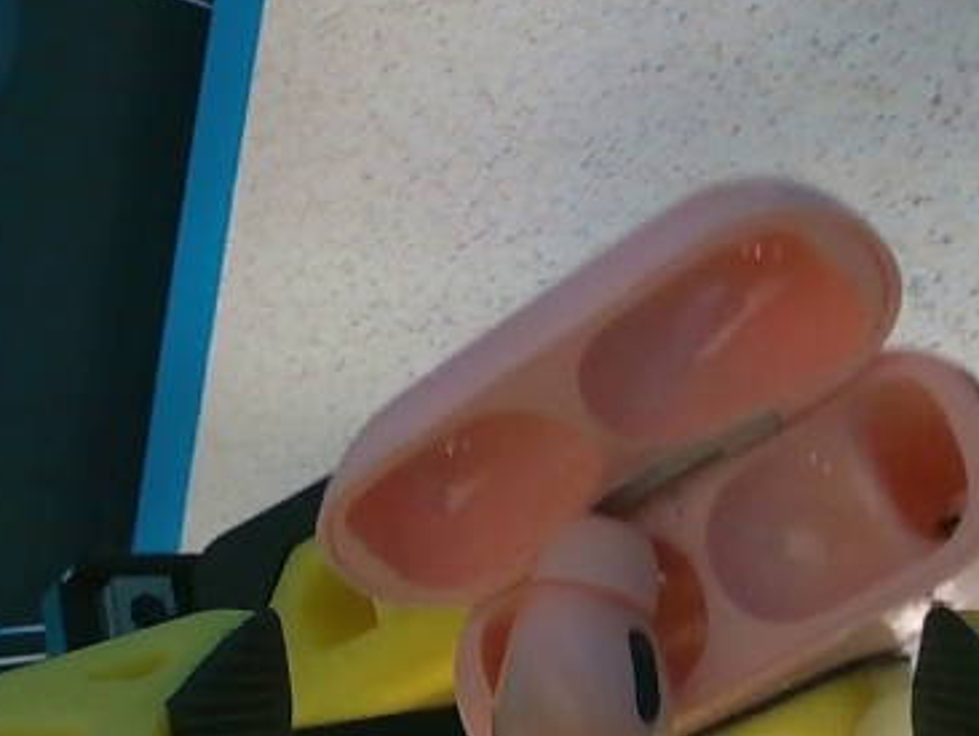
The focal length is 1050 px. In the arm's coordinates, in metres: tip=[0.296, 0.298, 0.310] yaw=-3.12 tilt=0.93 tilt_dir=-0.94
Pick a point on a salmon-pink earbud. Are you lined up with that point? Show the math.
Salmon-pink earbud: at (584, 686)
Where the gripper would land if it went straight down: (599, 664)
Error right in the picture ≈ 0.000 m
Error up in the picture ≈ -0.002 m
Picture right, in the arm's axes = (cos(yaw), sin(yaw)) = (cos(-3.12), sin(-3.12)) = (-1.000, -0.022)
Picture up, in the arm's axes = (-sin(yaw), cos(yaw)) = (0.022, -1.000)
Move = error right * picture right + error up * picture up = 0.000 * (-1.000, -0.022) + (-0.002) * (0.022, -1.000) = (0.000, 0.002) m
Target = tip + move = (0.296, 0.298) + (0.000, 0.002) = (0.296, 0.300) m
Distance to move = sqrt(0.000^2 + 0.002^2) = 0.002 m
Lined up (within 0.02 m)? 0.002 < 0.02, so yes
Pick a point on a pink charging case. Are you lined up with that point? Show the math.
Pink charging case: at (702, 386)
Where the gripper would land if it went straight down: (599, 664)
Error right in the picture ≈ 0.011 m
Error up in the picture ≈ 0.024 m
Picture right, in the arm's axes = (cos(yaw), sin(yaw)) = (cos(-3.12), sin(-3.12)) = (-1.000, -0.022)
Picture up, in the arm's axes = (-sin(yaw), cos(yaw)) = (0.022, -1.000)
Move = error right * picture right + error up * picture up = 0.011 * (-1.000, -0.022) + 0.024 * (0.022, -1.000) = (-0.010, -0.024) m
Target = tip + move = (0.296, 0.298) + (-0.010, -0.024) = (0.286, 0.274) m
Distance to move = sqrt((-0.010)^2 + (-0.024)^2) = 0.026 m
Lined up (within 0.02 m)? 0.026 >= 0.02, so no
